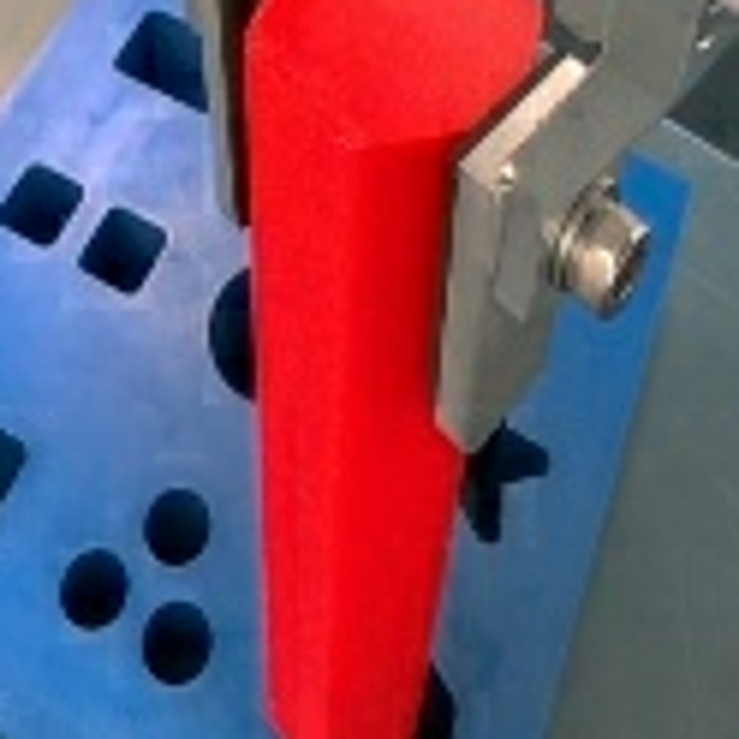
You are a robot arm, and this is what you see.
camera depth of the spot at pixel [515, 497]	27.3 centimetres
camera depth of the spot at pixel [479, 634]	25.4 centimetres
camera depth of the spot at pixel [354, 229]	12.3 centimetres
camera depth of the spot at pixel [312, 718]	19.8 centimetres
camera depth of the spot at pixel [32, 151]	31.8 centimetres
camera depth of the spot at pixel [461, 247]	12.2 centimetres
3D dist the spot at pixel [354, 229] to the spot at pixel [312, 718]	10.3 centimetres
